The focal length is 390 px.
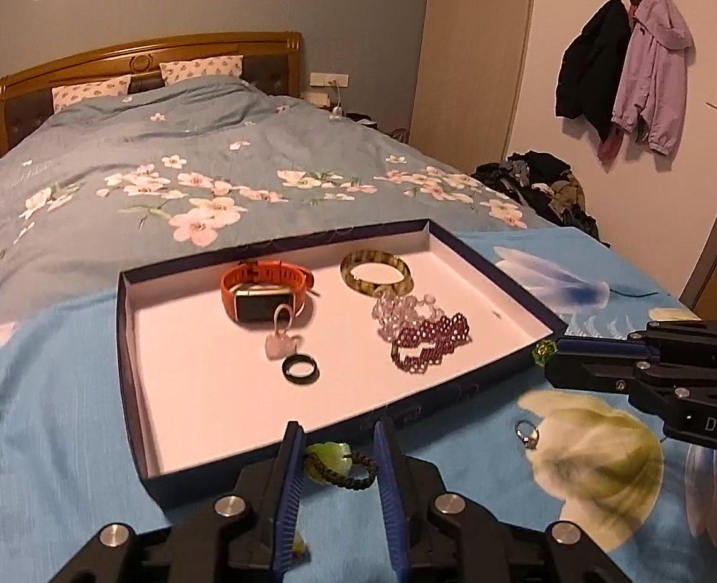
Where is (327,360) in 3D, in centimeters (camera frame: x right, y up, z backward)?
(-2.0, -4.5, -25.3)

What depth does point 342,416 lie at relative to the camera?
0.217m

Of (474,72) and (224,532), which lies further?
(474,72)

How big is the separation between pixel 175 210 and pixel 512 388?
1.673ft

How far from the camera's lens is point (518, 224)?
0.768 m

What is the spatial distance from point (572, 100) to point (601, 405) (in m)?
1.652

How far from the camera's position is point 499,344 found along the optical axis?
0.949ft

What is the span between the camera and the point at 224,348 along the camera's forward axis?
0.817 feet

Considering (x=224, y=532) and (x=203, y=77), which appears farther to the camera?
(x=203, y=77)

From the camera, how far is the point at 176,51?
163.1 centimetres

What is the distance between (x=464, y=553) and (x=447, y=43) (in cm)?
267.4

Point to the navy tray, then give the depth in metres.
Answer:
(132, 380), 0.191 metres

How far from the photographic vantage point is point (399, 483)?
0.281 ft

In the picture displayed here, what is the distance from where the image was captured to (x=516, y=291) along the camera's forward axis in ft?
1.027

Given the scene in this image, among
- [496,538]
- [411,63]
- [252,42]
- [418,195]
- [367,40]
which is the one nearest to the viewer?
[496,538]

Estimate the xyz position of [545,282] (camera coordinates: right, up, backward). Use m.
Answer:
(0.202, 0.014, -0.386)

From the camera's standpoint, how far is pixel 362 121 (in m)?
2.356

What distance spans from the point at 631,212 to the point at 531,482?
1.656 meters

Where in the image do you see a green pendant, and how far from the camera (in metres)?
(342, 464), 0.114 metres
